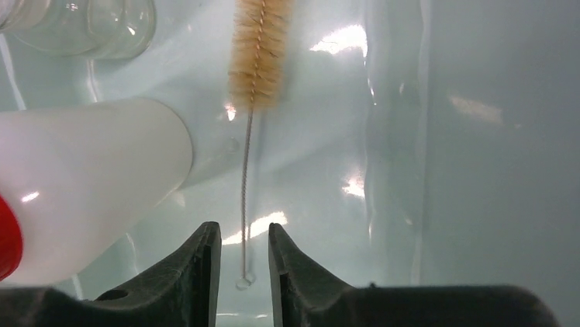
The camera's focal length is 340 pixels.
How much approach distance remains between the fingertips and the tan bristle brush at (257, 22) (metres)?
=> It's 0.089 metres.
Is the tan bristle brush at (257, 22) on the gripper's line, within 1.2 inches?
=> No
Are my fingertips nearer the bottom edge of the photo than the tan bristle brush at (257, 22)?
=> Yes.
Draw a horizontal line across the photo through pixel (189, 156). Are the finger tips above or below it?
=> In the photo, the finger tips are below pixel (189, 156).
